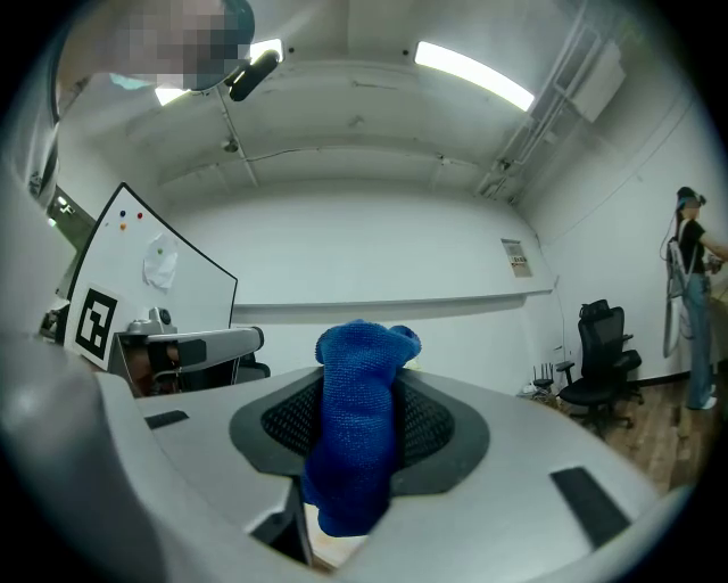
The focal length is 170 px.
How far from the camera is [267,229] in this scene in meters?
1.65

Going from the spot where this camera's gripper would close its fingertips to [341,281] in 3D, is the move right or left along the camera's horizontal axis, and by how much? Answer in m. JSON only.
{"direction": "left", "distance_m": 0.166}

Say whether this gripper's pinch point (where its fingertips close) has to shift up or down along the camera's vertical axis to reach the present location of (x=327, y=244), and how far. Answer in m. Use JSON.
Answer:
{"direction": "up", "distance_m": 0.460}

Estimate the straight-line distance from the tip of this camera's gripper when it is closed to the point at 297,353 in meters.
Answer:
1.50

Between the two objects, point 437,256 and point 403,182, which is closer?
point 437,256

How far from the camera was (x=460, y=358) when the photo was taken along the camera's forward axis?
4.785ft

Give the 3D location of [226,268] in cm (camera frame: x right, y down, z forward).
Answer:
(-134.7, -18.0, 145.8)

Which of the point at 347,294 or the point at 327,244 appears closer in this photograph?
the point at 347,294

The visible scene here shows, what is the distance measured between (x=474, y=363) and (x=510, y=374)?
1.725 feet

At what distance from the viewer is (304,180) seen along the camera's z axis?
196.2 centimetres

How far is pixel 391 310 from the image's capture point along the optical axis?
1.60 meters

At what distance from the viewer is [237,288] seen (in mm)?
1396

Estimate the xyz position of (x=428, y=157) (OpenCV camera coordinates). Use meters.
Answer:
(0.754, -1.451, 1.603)

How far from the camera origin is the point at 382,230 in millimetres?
1727

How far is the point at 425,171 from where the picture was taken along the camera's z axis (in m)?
1.91

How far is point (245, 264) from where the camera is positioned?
1.49 m

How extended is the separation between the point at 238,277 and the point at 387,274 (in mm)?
1418

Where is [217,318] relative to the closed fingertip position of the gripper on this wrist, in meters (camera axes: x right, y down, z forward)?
(-1.113, 0.198, 0.991)

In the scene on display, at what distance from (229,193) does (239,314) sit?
1.73 meters

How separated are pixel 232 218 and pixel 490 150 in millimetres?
3464

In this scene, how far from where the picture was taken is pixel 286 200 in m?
1.81

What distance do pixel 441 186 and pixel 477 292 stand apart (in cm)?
158.3

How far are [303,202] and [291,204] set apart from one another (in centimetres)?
13.5

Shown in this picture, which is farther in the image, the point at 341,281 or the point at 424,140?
the point at 424,140

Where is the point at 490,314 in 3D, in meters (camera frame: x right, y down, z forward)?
(1.440, 0.320, 1.635)
